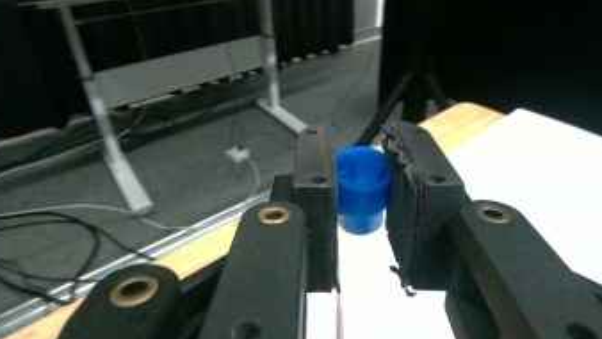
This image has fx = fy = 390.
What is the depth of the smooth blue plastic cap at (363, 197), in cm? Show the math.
Physical size ≈ 2.1 cm
Opposite edges: (363, 147), (363, 232)
Apparent size = 232 − 147 = 85 px
Depth = focal length × physical size ÷ apparent size = 390 × 2.1 ÷ 85 = 9.6 cm
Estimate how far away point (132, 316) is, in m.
0.05
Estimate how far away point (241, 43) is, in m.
1.73
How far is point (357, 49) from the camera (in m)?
2.79
